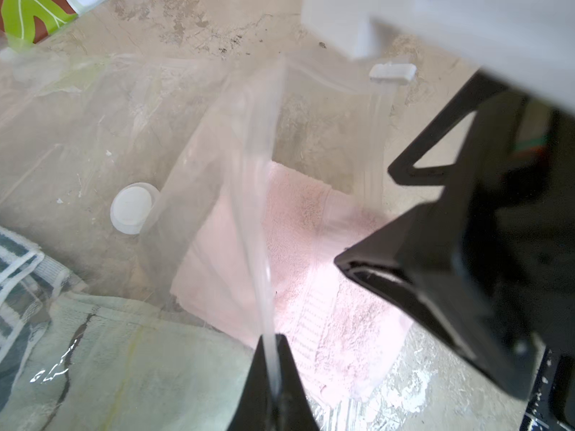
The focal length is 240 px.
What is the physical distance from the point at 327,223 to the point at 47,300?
0.824ft

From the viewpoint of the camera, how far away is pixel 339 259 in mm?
126

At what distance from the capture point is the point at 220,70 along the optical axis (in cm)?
33.0

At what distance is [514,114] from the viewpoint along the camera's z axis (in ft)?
0.238

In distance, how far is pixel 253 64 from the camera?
335 mm

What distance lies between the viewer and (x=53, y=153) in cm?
27.7

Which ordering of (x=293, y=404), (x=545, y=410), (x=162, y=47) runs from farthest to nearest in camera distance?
(x=162, y=47) → (x=545, y=410) → (x=293, y=404)

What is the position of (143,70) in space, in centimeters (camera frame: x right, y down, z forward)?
(-20.3, -19.1, 32.5)

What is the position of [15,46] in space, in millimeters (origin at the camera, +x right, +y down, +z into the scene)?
(-414, -240, 340)

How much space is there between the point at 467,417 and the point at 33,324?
373 millimetres

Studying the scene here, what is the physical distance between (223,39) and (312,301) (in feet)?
1.196

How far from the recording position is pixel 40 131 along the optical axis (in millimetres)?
286

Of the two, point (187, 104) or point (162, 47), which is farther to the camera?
point (162, 47)

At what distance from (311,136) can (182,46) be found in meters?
0.235

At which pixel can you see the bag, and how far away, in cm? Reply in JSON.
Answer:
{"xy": [62, 130], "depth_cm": 28.8}

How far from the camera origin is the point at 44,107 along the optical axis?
0.298m

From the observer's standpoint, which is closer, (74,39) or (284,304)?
(284,304)

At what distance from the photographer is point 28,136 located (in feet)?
0.928
